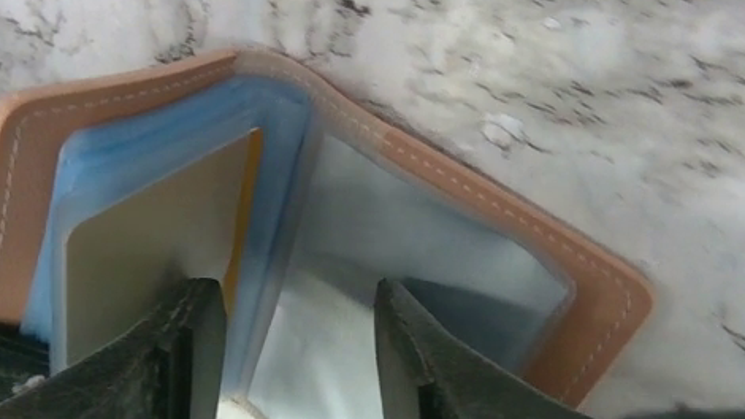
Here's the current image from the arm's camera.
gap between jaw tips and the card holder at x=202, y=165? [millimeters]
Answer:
approx. 35 millimeters
